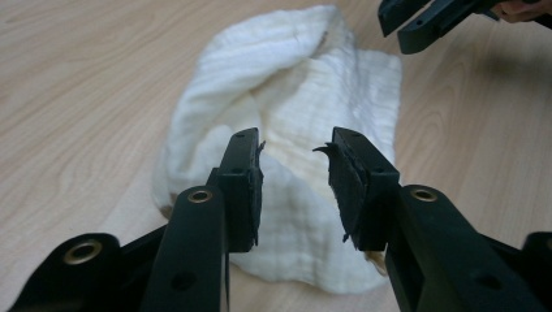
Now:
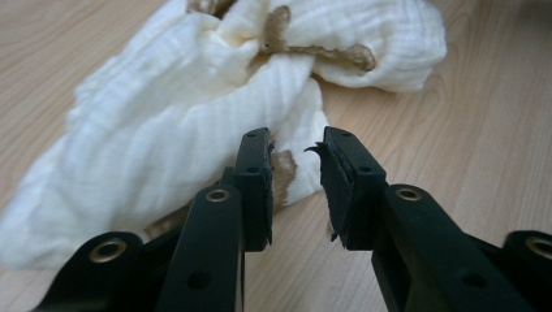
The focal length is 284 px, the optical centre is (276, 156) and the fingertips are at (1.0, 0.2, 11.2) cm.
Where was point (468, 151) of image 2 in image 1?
[461, 175]
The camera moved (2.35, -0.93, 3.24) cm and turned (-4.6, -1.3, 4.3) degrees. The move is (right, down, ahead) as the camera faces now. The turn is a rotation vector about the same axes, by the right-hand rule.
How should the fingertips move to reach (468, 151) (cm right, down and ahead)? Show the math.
Match in image 1: (461, 175)
Lens distortion: small
With the camera's turn undone = (461, 175) rotated by (4.6, 1.3, -4.3) degrees = (470, 138)
Shift in y = 138 - 151 = -13 px
Pixels from centre = 138 - 156 = -18 px
Depth = (focal length * move down - pixels from centre * move ahead) / shift = (284 * (-0.93) - (-18) * 3.24) / (-13) = (-264.12 - (-58.32)) / (-13) = -205.8 / (-13) = 15.8 cm
Right of the camera = (x - centre x) * depth / focal length = (468 - 276) * 15.8 / 284 = 10.7 cm
Down from the camera = (y - centre y) * depth / focal length = (151 - 156) * 15.8 / 284 = -0.3 cm
From the fingertips = (right, down, depth) - fingertips = (10.7, -0.3, 15.8) - (1.0, 0.2, 11.2) = (9.7, -0.5, 4.6) cm
If I closed now, would that point be between the fingertips? no
